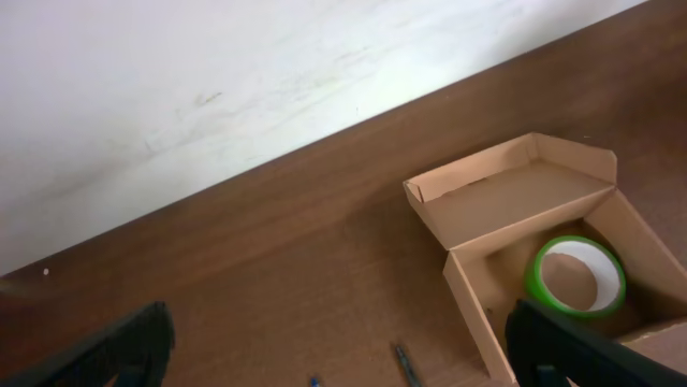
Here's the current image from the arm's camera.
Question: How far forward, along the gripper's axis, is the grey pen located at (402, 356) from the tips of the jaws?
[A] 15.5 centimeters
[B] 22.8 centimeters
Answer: B

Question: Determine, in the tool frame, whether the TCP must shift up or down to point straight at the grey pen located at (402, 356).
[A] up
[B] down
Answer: B

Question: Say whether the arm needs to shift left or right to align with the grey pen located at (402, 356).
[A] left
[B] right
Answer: B

